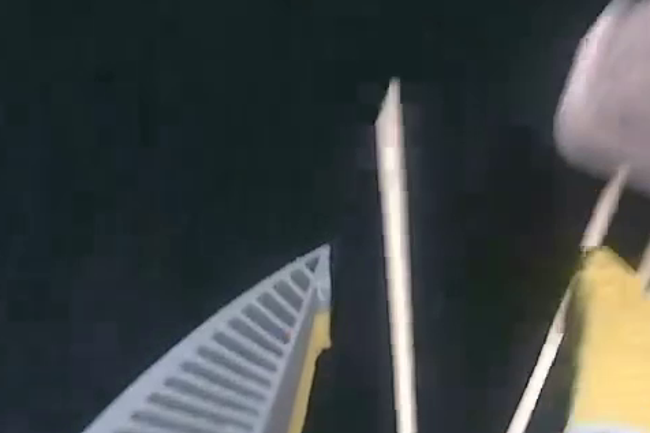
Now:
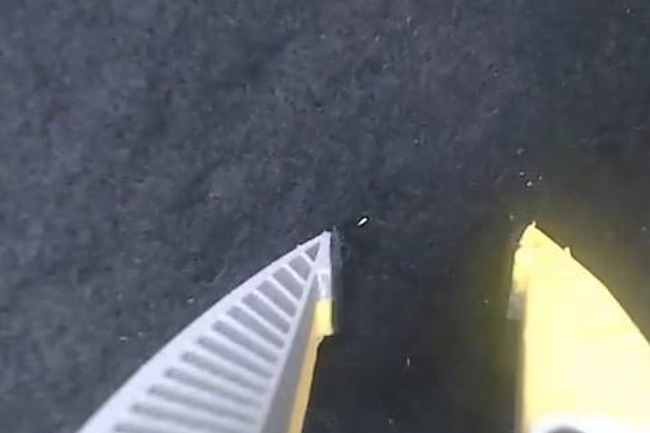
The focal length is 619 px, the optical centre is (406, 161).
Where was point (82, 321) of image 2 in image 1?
[146, 365]
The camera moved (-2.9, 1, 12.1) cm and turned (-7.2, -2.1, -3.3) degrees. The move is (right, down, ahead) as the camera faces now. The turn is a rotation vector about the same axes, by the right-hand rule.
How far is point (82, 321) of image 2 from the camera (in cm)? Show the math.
Match in image 1: (146, 365)
Lens distortion: small
Corrected for the turn = (146, 365) rotated by (7.2, 2.1, 3.3) degrees = (171, 266)
Shift in x = 171 - 82 = 89 px
Pixels from centre = 171 - 406 = -235 px
Depth = (focal length * move right - pixels from centre * move ahead) / shift = (619 * (-2.9) - (-235) * 12.1) / 89 = (-1795.1 - (-2843.5)) / 89 = 1048.4 / 89 = 11.8 cm
